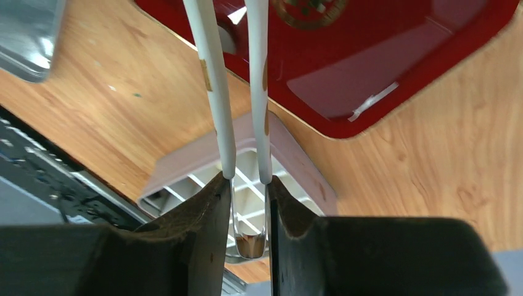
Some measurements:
Question: Is the tool tip left of the metal tray @ 29,16? True or false?
Answer: False.

Question: Lateral shift needed to align the end effector with the glossy red tray @ 360,52? Use centimeters. Round it. Just the number. Use signs: + is right.
Answer: 9

Question: How far is the metal tray @ 29,16 in front of your fingers, counting only the direction they point? Use centimeters. Round it. Just the number.
Answer: 14

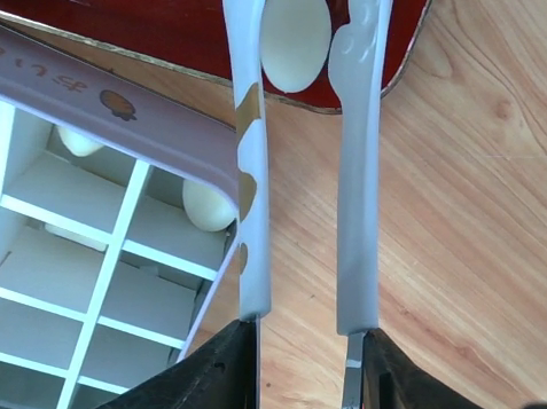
Question: Is the tool tip left of the red tray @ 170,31? True or false?
Answer: False.

Question: How far is the red tray in front of your fingers, counting only the direction they point? Use centimeters. Round it. Just the number.
Answer: 12

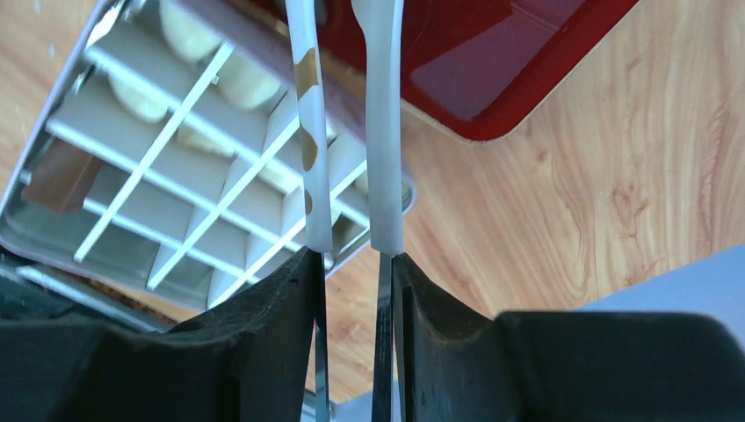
Question: Is the tool tip left of the red tray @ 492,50? True or false?
Answer: True.

Question: How far is the red tray in front of your fingers, counting only the direction they point? Use centimeters. Round it. Just the number.
Answer: 15

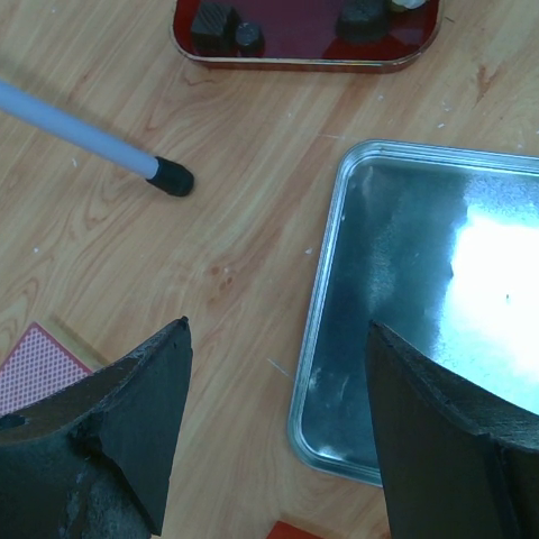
Question: Is the tool tip left of the silver metal tray @ 515,257? True or false?
Answer: True.

Question: How far is the red tray @ 298,21 in front of your fingers, counting only the direction they point? Use centimeters. Round it. Just the number.
Answer: 24

